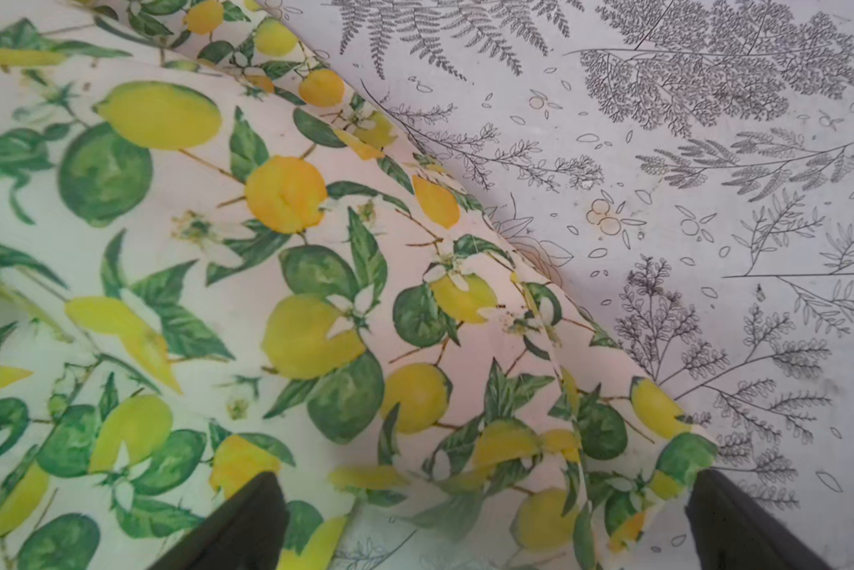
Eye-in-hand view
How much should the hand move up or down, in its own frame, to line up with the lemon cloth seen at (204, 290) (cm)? up 3.3
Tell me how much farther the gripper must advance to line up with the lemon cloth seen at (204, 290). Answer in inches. 1.2
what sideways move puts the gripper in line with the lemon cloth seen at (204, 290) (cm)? left 7.4
